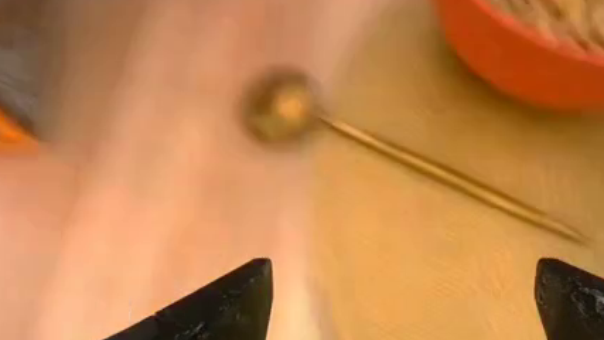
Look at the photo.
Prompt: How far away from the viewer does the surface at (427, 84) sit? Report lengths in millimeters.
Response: I'd say 254 millimetres.

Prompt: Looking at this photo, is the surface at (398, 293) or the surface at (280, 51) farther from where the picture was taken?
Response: My answer is the surface at (280, 51).

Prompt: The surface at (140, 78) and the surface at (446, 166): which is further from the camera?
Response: The surface at (140, 78), it's more distant.

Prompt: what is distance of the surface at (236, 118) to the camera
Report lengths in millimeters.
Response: Depth: 258 millimetres.

